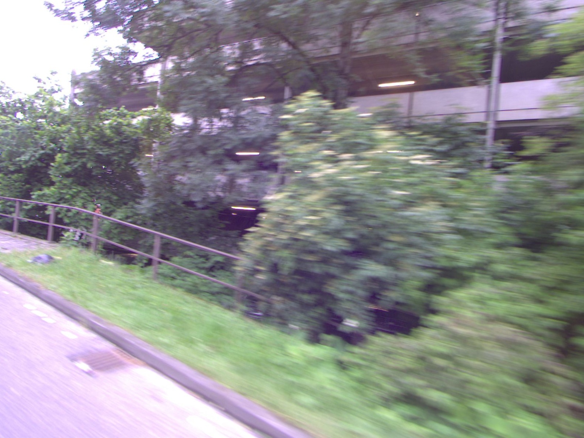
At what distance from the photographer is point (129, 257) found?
21014 millimetres

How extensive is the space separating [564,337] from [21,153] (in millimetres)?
14213

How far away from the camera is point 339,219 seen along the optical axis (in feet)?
15.2

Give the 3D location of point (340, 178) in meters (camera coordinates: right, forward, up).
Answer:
(0.68, 5.03, 0.53)

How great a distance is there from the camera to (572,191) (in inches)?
172

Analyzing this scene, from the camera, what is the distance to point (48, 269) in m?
6.53

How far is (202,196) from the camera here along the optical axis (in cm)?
804

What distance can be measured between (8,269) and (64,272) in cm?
94

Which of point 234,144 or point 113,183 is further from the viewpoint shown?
point 113,183

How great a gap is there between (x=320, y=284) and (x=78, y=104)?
24.1 feet

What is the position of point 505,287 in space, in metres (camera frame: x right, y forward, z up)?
(2.37, 4.06, -0.73)

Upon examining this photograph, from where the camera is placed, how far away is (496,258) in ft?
14.2

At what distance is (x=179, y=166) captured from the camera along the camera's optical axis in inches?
335

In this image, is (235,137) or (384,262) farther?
(235,137)

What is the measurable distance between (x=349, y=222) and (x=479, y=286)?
175 centimetres

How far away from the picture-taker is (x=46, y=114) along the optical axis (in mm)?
10329

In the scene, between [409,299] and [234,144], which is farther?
[234,144]

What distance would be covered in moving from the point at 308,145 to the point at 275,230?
66.6 inches

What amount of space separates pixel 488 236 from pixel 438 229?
184 cm

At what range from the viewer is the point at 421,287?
4.62 metres

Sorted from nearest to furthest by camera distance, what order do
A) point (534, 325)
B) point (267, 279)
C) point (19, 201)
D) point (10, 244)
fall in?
point (534, 325), point (267, 279), point (10, 244), point (19, 201)

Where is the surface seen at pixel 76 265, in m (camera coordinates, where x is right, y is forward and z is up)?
(-4.35, 7.10, -0.91)

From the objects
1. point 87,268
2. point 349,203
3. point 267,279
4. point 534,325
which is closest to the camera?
point 534,325
